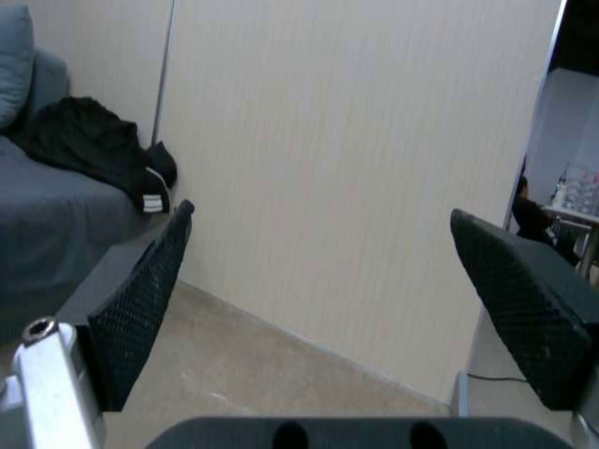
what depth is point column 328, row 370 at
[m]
1.036 m
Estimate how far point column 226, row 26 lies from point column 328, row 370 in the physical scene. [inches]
38.8 in
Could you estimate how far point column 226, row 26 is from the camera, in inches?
43.5 in
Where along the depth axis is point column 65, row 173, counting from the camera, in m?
0.897 m
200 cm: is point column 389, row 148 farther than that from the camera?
No
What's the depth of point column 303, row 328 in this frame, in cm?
114.4 cm
